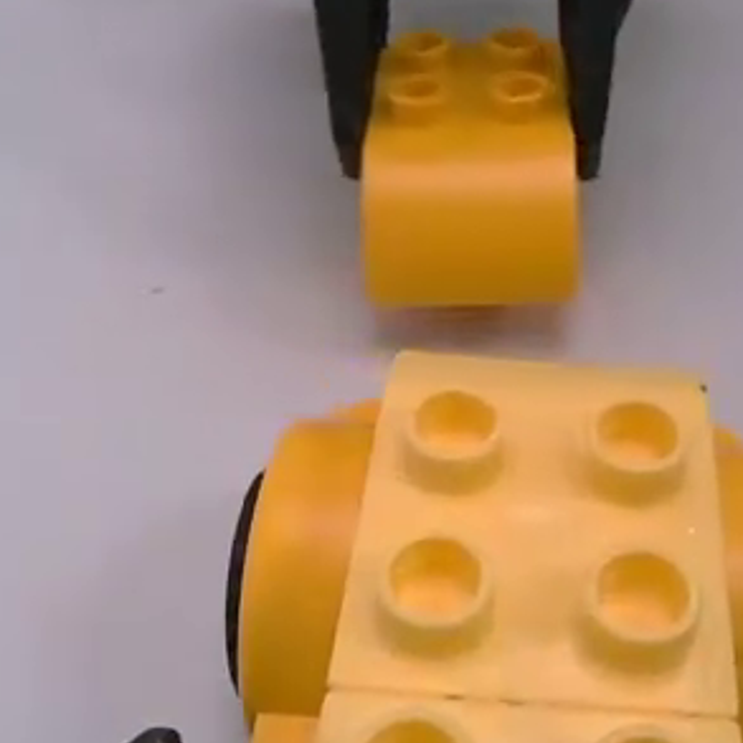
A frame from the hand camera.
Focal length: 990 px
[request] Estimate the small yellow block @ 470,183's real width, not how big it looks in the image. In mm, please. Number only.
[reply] 31
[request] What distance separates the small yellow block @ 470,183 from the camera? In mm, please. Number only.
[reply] 145
